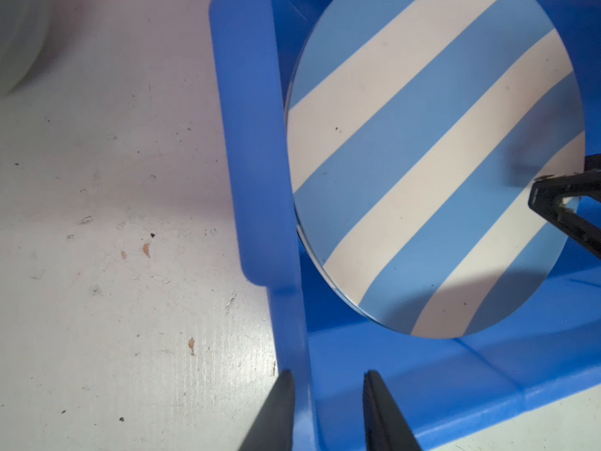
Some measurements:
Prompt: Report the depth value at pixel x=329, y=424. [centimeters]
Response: About 12.1 cm

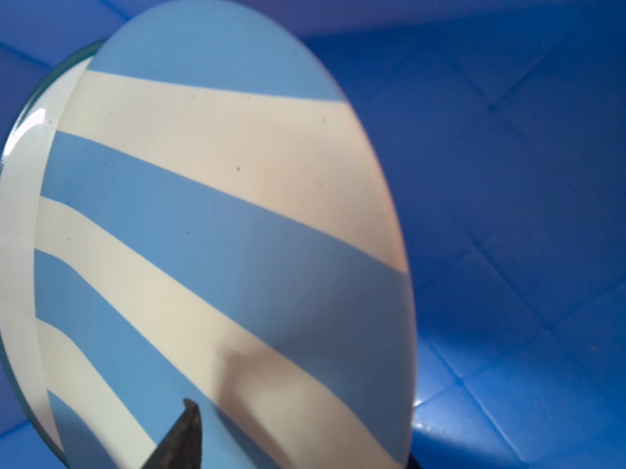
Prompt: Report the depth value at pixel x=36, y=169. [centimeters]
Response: About 15.6 cm

